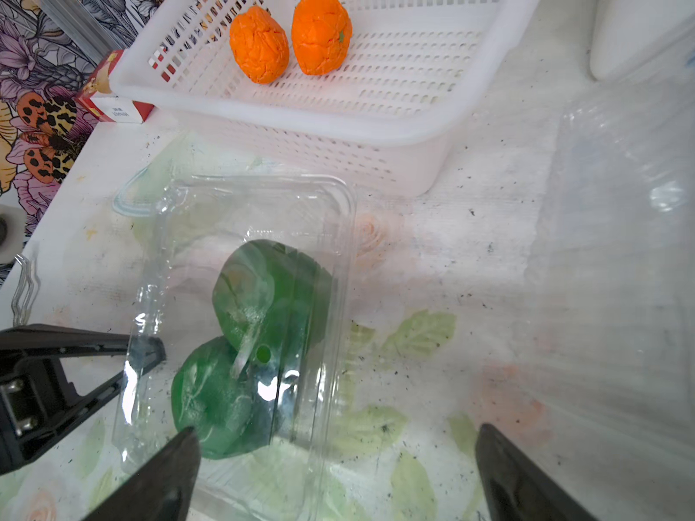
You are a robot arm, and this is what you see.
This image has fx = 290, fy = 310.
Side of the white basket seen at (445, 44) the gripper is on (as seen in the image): left
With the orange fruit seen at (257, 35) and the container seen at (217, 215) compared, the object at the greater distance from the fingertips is the orange fruit.
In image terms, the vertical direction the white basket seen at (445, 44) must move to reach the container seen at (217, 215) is down.
